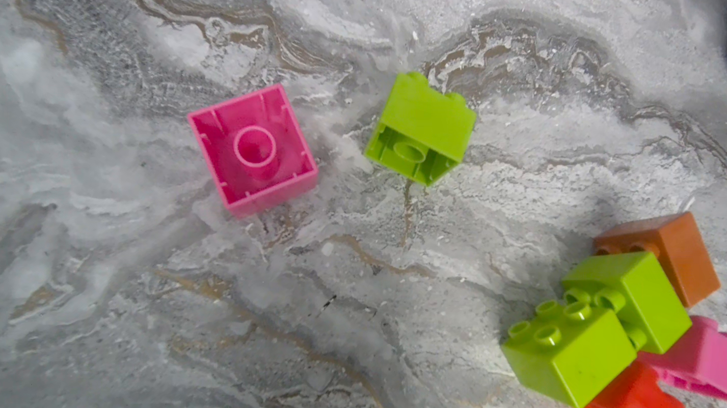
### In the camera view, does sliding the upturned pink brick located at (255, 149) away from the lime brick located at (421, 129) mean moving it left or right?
left

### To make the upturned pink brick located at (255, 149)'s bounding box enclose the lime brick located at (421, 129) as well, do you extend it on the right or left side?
right

